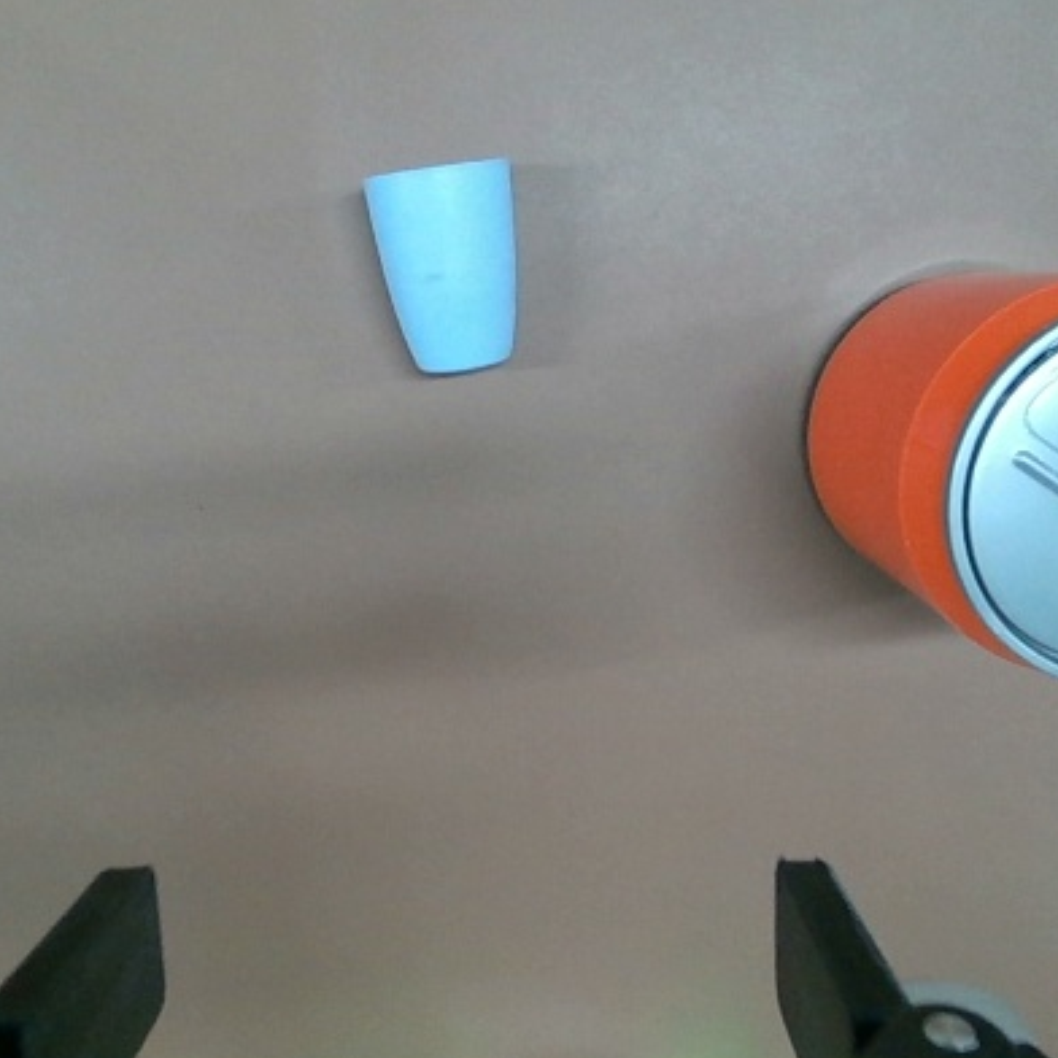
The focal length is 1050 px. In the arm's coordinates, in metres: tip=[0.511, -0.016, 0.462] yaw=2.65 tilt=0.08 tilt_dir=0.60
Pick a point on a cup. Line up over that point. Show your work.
Cup: pixel (438, 217)
Where the gripper would land: (542, 449)
Error right in the picture: about -0.047 m
Error up in the picture: about 0.129 m
Picture right, in the arm's axes = (cos(yaw), sin(yaw)) = (cos(2.65), sin(2.65)) = (-0.882, 0.472)
Picture up, in the arm's axes = (-sin(yaw), cos(yaw)) = (-0.472, -0.882)
Move = error right * picture right + error up * picture up = -0.047 * (-0.882, 0.472) + 0.129 * (-0.472, -0.882) = (-0.019, -0.136) m
Goal = tip + move = (0.511, -0.016) + (-0.019, -0.136) = (0.492, -0.152) m
Distance to move = sqrt((-0.019)^2 + (-0.136)^2) = 0.137 m
Lined up already (within 0.02 m)? 0.137 >= 0.02, so no
